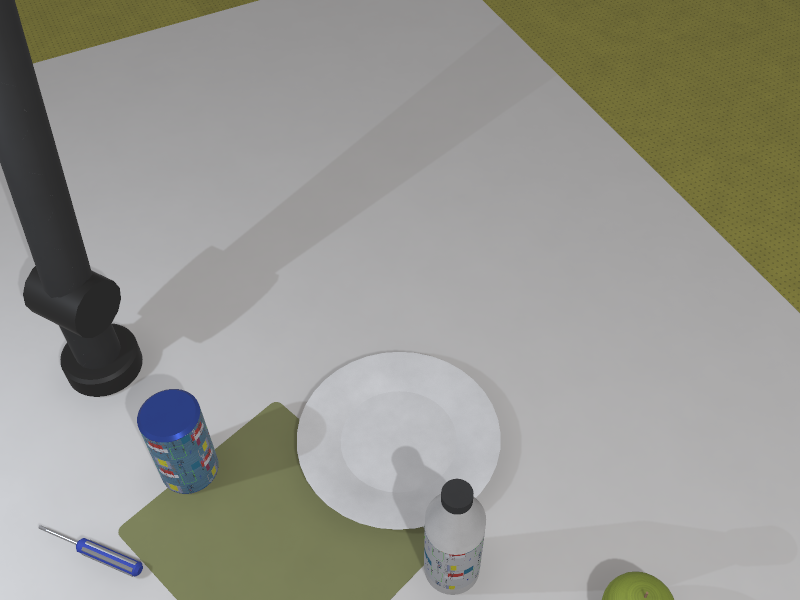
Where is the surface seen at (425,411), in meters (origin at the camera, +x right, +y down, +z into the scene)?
(0.031, 0.134, 1.074)

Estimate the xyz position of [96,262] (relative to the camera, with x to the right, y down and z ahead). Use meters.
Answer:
(-0.422, -0.052, 1.242)

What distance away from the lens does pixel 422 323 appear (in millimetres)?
1165

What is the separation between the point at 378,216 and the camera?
1291mm

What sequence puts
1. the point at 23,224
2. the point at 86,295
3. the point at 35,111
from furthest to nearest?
the point at 86,295 > the point at 23,224 > the point at 35,111

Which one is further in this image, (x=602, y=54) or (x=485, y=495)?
(x=602, y=54)

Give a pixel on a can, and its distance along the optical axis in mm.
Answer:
(178,440), 925 mm

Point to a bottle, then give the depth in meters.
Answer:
(454, 538), 0.840 meters

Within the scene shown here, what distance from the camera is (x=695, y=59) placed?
2797 millimetres

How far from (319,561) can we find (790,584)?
1.631 ft

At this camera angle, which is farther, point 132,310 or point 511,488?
point 132,310

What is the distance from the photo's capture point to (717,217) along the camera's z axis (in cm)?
235.8

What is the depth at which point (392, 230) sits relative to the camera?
4.175 feet

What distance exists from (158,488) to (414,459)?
0.965ft

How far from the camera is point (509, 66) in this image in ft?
4.963

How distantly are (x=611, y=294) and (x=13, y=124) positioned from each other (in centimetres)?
75.3

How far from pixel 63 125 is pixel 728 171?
178.3cm

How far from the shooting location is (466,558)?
86.8 cm

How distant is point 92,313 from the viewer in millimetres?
1000
